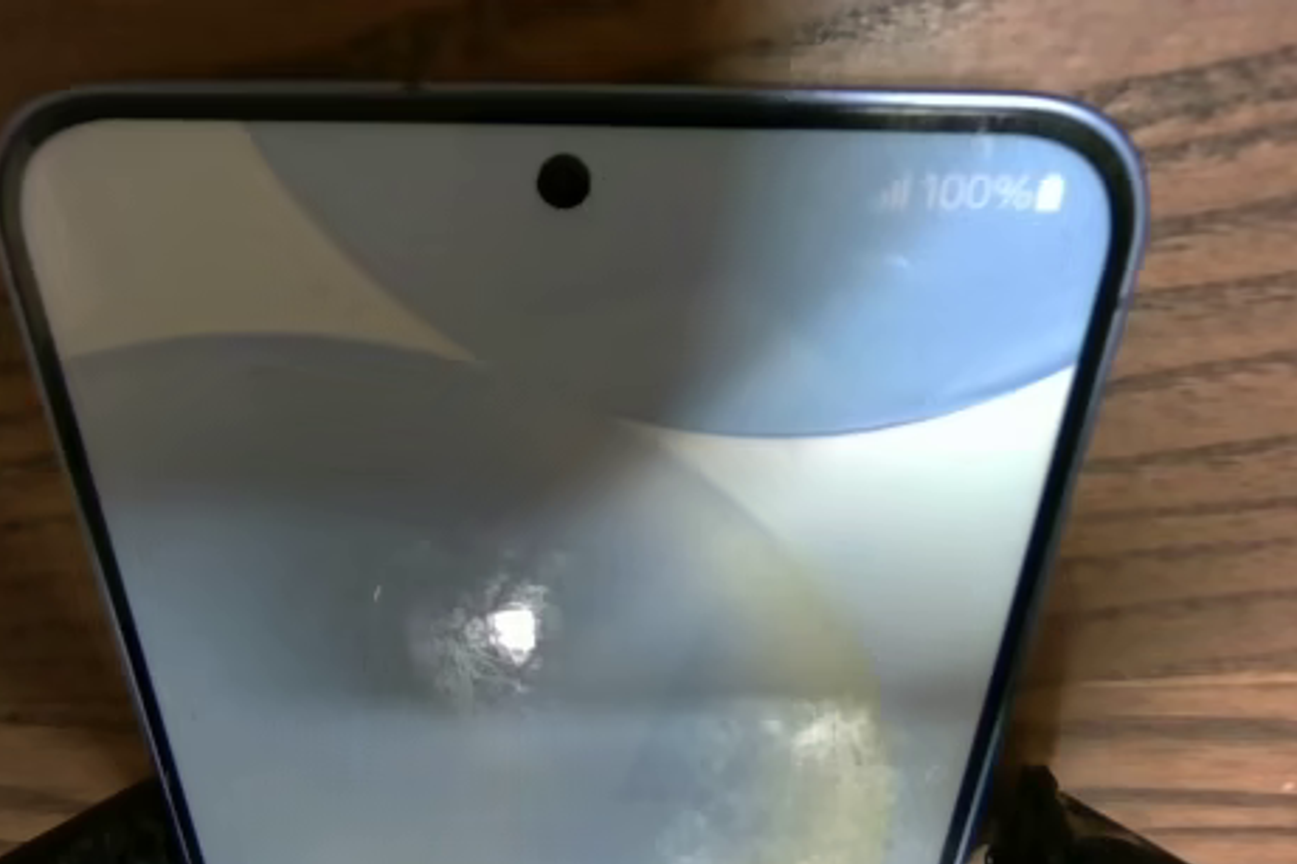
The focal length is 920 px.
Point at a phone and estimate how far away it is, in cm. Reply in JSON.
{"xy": [569, 389], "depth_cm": 7.0}
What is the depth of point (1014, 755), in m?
0.09
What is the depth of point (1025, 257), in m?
0.07
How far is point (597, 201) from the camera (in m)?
0.06
